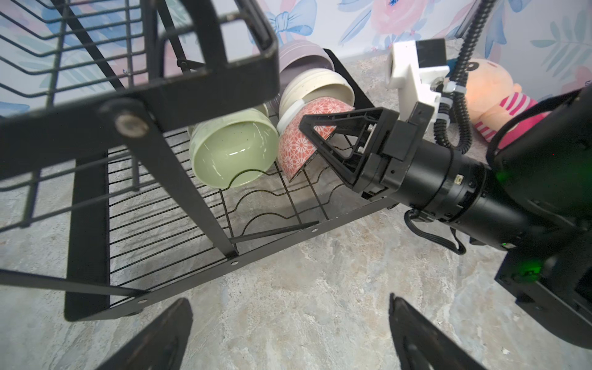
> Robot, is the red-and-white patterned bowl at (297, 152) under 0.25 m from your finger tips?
Yep.
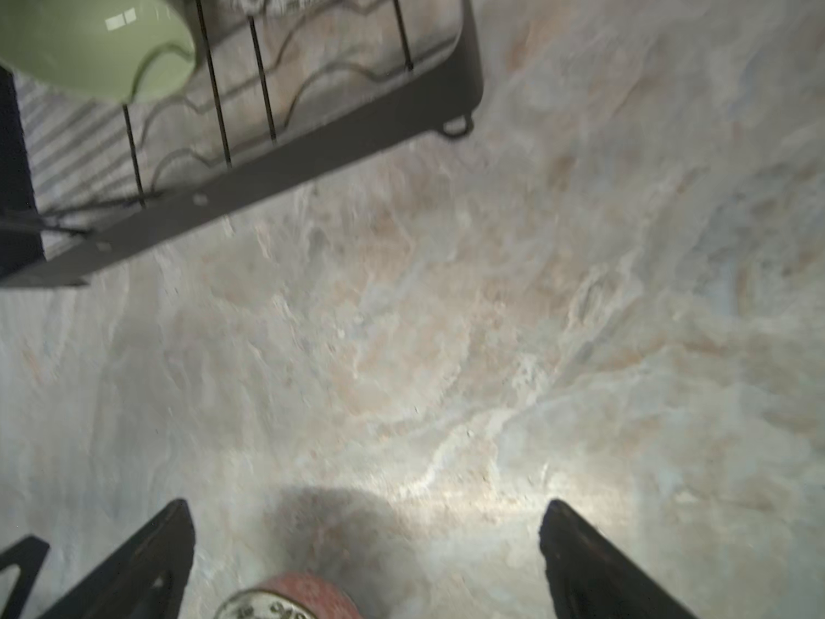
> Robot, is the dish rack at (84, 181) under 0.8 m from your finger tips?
Yep.
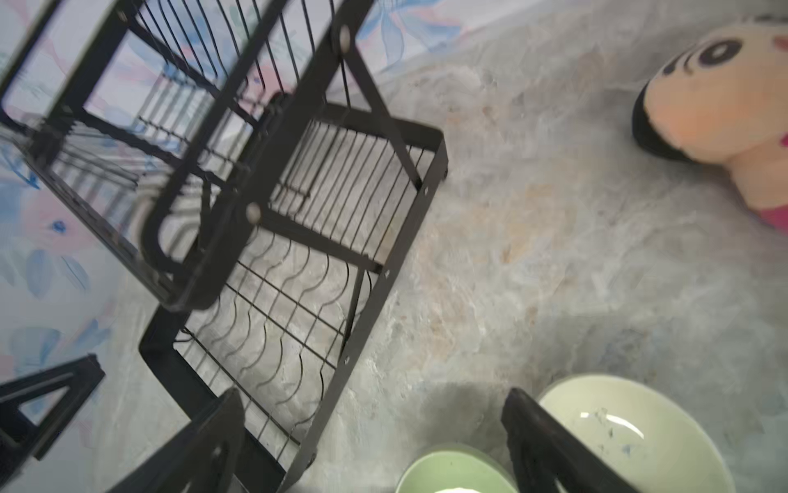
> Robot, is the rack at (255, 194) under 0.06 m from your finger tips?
Nope.
